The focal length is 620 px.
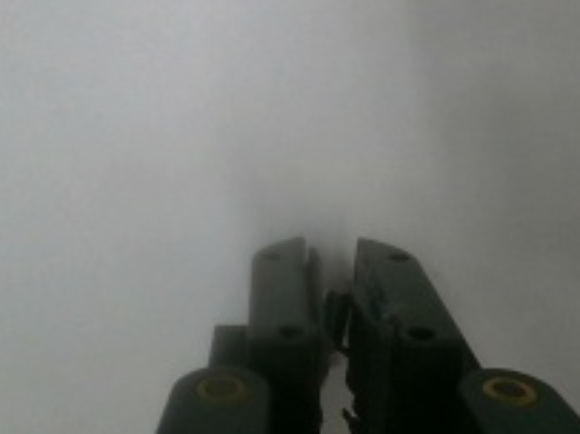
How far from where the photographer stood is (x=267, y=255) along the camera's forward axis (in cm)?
11.2

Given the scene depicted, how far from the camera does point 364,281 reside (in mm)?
90

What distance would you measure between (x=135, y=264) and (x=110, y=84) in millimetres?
33

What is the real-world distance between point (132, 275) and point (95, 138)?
0.085ft

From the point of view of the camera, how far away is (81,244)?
0.114 m

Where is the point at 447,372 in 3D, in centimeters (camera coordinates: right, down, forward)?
(1.9, 1.8, 7.3)

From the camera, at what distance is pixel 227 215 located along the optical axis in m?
0.114

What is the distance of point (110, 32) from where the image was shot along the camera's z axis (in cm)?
11.1

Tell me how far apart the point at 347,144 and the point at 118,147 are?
4.1 centimetres

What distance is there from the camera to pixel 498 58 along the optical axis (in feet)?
0.370

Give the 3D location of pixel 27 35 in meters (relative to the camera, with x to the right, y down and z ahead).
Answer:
(-0.047, -0.032, 0.110)

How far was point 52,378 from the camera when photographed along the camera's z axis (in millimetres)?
116

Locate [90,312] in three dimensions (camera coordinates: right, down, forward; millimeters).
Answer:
(-38, 18, 115)

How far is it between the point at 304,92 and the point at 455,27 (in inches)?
1.13

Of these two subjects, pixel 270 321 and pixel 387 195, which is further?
pixel 387 195

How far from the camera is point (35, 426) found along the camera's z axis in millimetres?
117

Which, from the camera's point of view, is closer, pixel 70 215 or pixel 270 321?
pixel 270 321

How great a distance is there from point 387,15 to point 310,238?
0.041 meters

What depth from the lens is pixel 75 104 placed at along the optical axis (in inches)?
4.40

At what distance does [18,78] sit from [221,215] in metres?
0.044

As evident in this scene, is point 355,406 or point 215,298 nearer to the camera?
point 355,406
